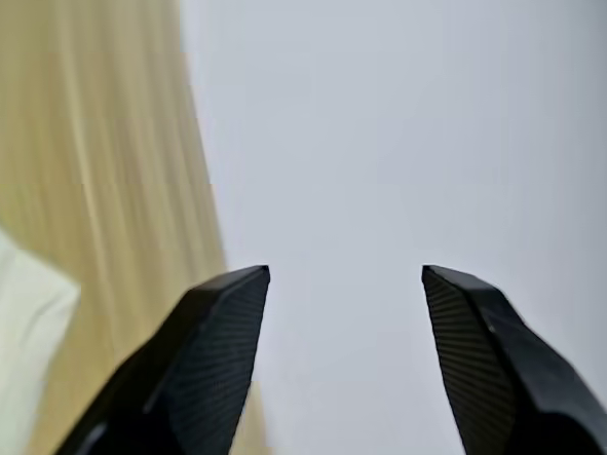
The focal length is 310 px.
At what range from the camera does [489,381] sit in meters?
0.059

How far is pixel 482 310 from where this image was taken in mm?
62

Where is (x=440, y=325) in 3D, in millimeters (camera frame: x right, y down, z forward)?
(37, 27, 82)

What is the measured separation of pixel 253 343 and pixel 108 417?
0.131 ft

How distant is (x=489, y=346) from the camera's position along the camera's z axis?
5.8 centimetres

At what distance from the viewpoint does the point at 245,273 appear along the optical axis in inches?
3.45

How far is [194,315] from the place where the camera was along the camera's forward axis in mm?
65

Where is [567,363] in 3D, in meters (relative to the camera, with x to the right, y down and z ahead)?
(0.050, 0.026, 0.055)

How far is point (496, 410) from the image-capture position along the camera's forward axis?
0.057m

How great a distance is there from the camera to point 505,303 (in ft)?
0.215

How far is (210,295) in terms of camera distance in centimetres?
7.1

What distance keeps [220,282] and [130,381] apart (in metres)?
0.029

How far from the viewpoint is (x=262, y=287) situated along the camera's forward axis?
0.308 feet

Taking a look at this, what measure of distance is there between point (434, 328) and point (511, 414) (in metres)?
0.035

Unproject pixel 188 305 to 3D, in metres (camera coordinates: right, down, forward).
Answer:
(-0.025, 0.017, 0.068)
